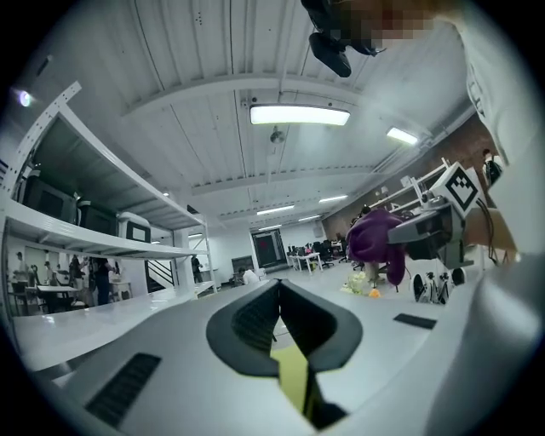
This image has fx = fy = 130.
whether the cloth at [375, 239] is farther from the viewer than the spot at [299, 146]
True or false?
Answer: False
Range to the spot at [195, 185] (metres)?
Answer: About 2.444 m
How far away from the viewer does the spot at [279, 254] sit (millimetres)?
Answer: About 5475 mm
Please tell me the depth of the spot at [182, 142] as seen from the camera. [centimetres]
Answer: About 143.6 cm
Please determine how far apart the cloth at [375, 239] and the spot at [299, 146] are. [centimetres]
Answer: About 235.6 cm
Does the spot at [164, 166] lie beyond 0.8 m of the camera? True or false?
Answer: True
